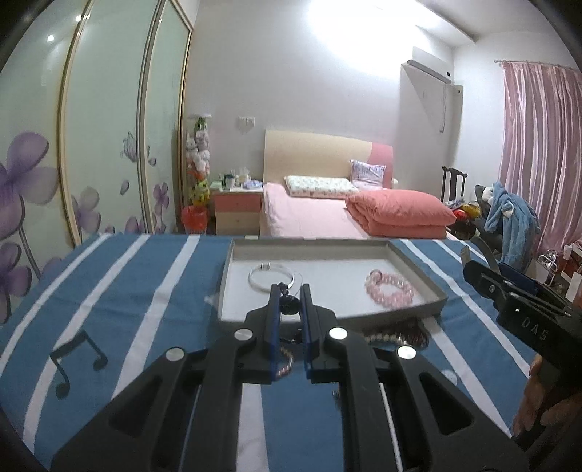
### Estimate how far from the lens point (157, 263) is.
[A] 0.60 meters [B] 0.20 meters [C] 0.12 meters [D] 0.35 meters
D

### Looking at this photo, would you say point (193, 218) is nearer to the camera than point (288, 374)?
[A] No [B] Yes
A

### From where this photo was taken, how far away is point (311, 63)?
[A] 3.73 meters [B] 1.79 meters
B

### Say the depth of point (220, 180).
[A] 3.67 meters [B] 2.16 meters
B

